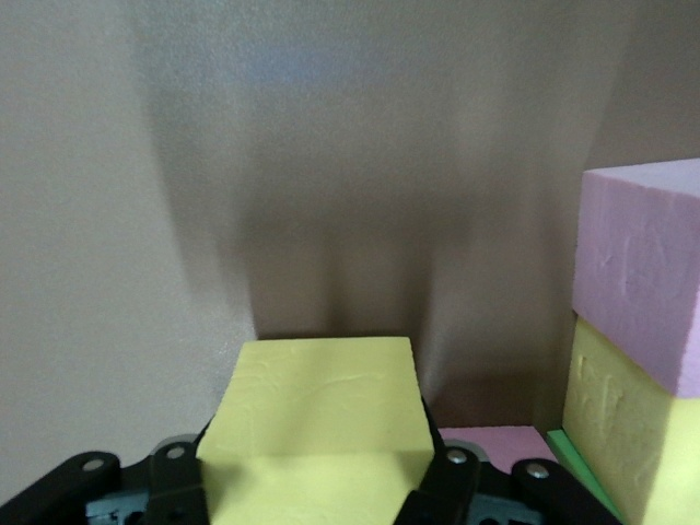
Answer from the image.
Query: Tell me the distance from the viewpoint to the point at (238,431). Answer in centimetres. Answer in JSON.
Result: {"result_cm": 12.0}
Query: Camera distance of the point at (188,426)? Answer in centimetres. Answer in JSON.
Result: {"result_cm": 18.9}
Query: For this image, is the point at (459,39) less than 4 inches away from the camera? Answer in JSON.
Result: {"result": false}
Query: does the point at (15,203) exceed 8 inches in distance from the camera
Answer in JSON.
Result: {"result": false}
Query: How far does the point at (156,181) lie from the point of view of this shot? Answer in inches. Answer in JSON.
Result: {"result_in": 6.0}
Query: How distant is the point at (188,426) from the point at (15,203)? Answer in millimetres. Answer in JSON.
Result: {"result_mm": 112}
